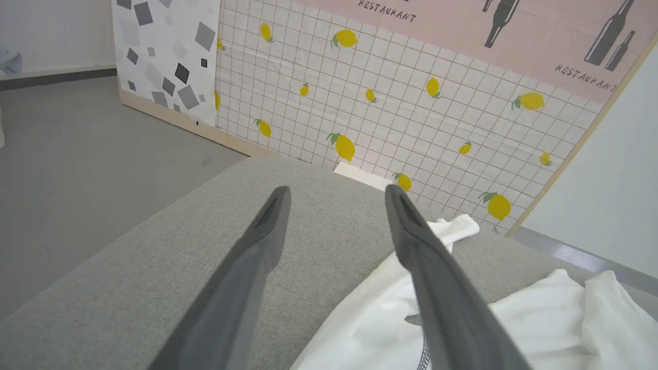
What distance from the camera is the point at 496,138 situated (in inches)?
31.58

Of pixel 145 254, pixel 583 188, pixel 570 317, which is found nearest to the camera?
pixel 145 254

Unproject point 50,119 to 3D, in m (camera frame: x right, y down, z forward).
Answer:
(-1.201, -0.242, 1.038)

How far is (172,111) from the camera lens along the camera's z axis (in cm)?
116.1

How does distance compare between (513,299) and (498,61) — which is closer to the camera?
(513,299)

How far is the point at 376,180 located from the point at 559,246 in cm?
88.9

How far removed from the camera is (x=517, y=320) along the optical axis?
26.4cm

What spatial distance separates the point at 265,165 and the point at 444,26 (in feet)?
2.184

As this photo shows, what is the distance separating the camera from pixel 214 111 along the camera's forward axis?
109.1 cm

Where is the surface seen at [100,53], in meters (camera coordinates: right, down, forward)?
(-1.314, -0.709, 1.411)

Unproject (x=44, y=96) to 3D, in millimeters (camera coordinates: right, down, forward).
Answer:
(-1401, -392, 1182)

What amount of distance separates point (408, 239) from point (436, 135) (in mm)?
841

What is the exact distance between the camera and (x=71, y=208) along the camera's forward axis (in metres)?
0.714

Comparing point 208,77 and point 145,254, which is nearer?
point 145,254

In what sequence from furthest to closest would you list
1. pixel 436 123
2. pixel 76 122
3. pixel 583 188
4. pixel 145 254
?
pixel 76 122
pixel 583 188
pixel 436 123
pixel 145 254

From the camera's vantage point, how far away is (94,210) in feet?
2.392

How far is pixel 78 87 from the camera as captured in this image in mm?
1345

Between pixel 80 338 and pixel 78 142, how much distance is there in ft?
3.766

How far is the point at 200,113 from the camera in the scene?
111.8 cm

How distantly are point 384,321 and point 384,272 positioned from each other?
0.193ft

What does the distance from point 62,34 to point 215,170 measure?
1160 mm

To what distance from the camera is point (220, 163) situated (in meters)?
1.056
